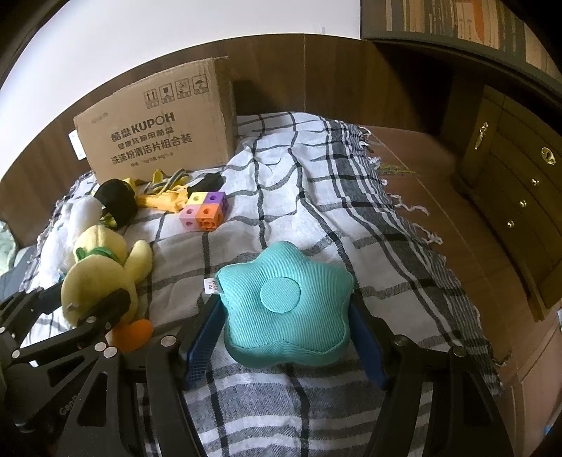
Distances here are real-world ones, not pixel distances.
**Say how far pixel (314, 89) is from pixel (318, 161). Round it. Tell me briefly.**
Between pixel (314, 89) and pixel (318, 161), the distance is 0.23 m.

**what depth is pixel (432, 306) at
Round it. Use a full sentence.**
The distance between the camera and pixel (432, 306) comes out to 0.14 m.

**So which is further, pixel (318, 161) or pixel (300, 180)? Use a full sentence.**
Between pixel (318, 161) and pixel (300, 180), the one lying at greater depth is pixel (318, 161).

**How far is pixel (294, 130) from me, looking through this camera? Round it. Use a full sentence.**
From where the picture was taken, pixel (294, 130) is about 0.35 m away.

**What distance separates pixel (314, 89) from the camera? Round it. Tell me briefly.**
From the lens, pixel (314, 89) is about 0.37 m away.

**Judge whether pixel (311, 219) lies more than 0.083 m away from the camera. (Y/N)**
Y

